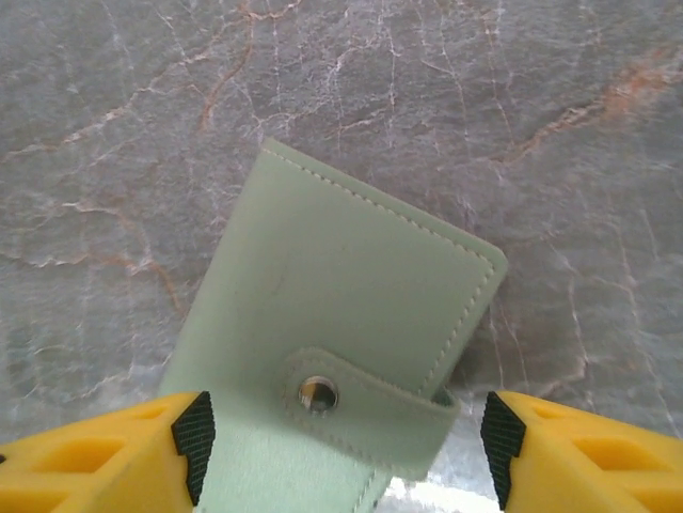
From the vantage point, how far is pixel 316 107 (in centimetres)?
12.8

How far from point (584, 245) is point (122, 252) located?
0.15m

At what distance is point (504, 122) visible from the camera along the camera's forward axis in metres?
0.12

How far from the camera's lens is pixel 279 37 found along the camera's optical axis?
13.0cm

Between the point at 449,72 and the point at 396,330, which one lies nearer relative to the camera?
the point at 396,330

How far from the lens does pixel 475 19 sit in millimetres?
117

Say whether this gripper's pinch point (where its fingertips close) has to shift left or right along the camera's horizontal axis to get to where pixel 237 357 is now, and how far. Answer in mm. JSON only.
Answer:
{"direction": "left", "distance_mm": 26}

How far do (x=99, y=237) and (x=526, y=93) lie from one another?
0.484ft

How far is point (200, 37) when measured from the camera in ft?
0.45

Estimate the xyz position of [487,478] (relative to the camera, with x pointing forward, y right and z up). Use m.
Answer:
(0.119, 0.041, -0.065)

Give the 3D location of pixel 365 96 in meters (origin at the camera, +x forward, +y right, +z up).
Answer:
(0.125, 0.006, 0.047)

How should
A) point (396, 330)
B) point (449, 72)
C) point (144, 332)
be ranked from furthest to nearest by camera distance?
point (144, 332) > point (449, 72) > point (396, 330)

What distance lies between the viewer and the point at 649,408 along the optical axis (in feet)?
0.36

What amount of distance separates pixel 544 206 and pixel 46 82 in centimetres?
17.7

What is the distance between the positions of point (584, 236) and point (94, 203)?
160mm

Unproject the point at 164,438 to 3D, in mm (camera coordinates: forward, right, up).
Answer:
(72, -31, -32)

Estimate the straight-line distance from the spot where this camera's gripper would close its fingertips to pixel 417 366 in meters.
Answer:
0.02

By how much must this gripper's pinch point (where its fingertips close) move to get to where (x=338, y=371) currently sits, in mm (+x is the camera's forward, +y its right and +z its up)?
(3, -2, 8)

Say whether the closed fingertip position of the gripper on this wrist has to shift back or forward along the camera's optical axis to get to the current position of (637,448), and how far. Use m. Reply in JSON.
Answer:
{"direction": "back", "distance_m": 0.027}

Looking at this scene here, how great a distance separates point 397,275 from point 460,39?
0.237ft

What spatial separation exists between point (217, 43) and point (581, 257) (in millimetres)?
129

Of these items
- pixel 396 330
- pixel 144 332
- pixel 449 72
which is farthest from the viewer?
pixel 144 332

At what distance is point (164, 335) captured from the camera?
14.4 cm

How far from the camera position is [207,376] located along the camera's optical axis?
3.90 inches

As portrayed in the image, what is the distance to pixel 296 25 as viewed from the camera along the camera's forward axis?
12.9 cm

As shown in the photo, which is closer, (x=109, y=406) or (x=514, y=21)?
(x=514, y=21)

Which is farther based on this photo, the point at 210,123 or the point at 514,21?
the point at 210,123
